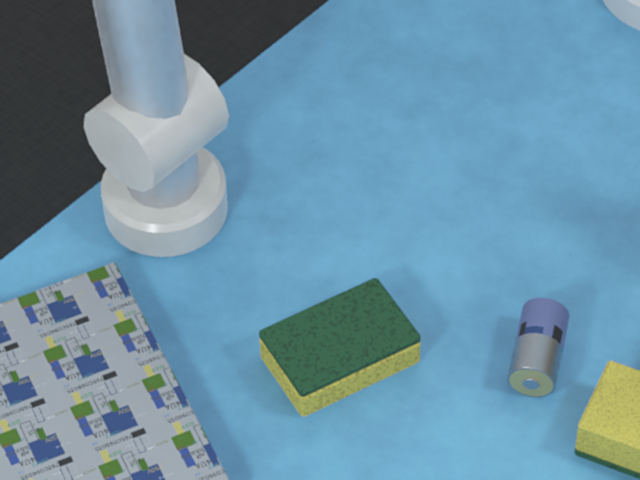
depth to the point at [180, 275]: 5.0 ft
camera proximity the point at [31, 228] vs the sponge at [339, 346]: The sponge at [339, 346]
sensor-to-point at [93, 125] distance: 4.8 ft
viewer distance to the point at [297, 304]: 4.9 ft
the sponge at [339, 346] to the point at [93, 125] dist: 0.7 ft
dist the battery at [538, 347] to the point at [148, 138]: 1.0 ft
